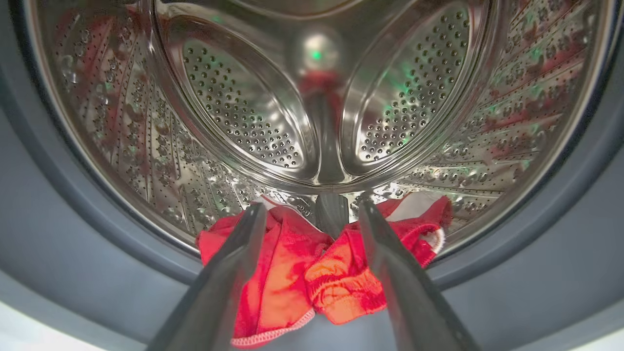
How far away does the surface at 56,289 sit from the point where this was shot? Measure in inches.
5.1 in

Depth-wise, which is further back, the surface at 84,284 or the surface at 552,263?
the surface at 84,284

Depth reading at the surface at 101,175? Measure in inches.
7.3 in

For this image, determine the depth of the surface at 58,226. Measure in inches.
5.7 in

For this image, determine the depth of the surface at 321,332. Measure in inches.
6.8 in

How far does the surface at 48,163 lie from the point of view of this shot? Measure in inches.
5.8 in

